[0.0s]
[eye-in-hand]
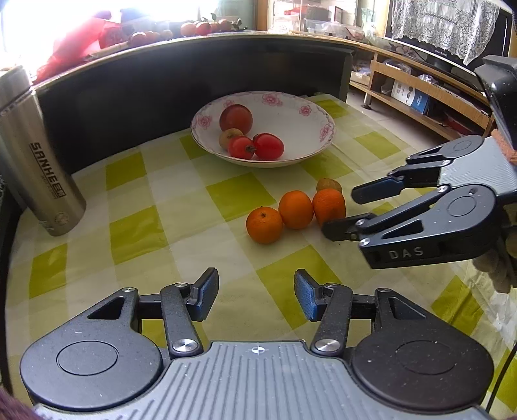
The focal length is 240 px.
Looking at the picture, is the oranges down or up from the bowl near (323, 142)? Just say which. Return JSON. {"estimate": "down"}
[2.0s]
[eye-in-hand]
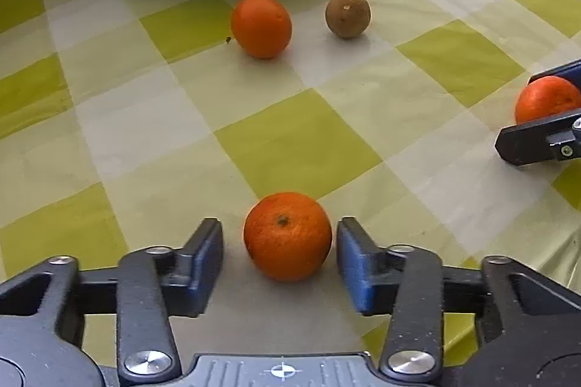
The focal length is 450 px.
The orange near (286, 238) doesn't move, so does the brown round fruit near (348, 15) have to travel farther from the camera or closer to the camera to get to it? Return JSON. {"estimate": "closer"}
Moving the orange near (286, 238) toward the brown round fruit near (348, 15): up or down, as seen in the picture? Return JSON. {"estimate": "up"}
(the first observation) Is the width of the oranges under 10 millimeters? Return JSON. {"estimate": false}
